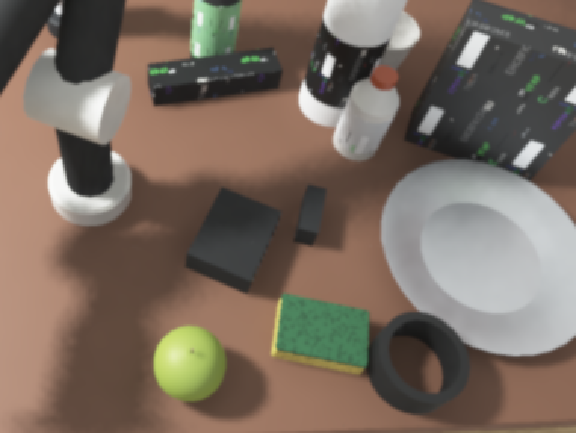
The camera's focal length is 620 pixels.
What is the distance between the camera and the bottle seen at [360, 14]?
=> 27.8 inches
what is distance of the sponge seen at [321, 333] to the camera
=> 27.2 inches
What distance separates the plate seen at [489, 256] from the camera?
=> 32.0 inches
